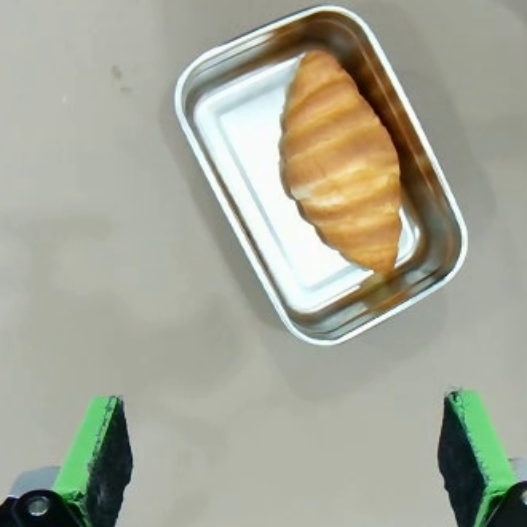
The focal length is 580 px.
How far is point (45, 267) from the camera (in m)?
0.359
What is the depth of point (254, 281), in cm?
37.9
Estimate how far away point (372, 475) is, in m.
0.400
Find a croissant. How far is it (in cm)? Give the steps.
Position in the image: (339, 157)
Opposite edges: (333, 56), (345, 257)
Apparent size = √((345 − 333)² + (257 − 56)²) = 201 px
Actual size ≈ 12.6 cm
Depth = focal length × actual size / apparent size = 580 × 12.6 / 201 = 36.4 cm
